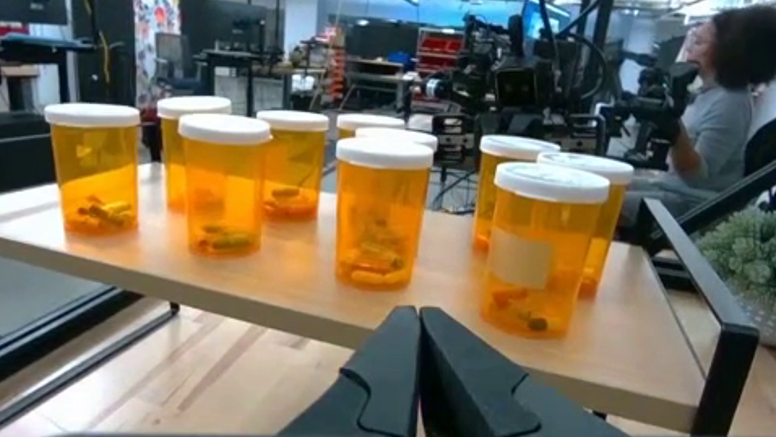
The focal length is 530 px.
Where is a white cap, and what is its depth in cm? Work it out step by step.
Location: (539, 181)
Edges: (495, 176), (608, 190)
Size in the image = sqrt((608 - 495)^2 + (190 - 176)^2) = 114 px
Real size: about 4.2 cm
Depth = focal length * real size / size in the image = 530 * 4.2 / 114 = 19.5 cm
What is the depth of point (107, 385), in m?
0.394
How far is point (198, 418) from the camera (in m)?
0.371
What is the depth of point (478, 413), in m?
0.065
